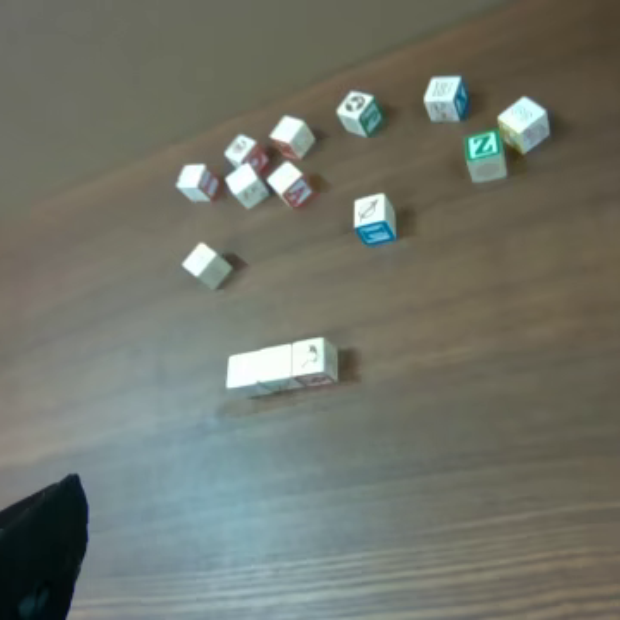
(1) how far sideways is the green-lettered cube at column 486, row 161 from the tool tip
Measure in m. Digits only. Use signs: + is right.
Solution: 0.109
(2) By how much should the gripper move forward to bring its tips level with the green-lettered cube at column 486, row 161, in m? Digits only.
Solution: 0.419
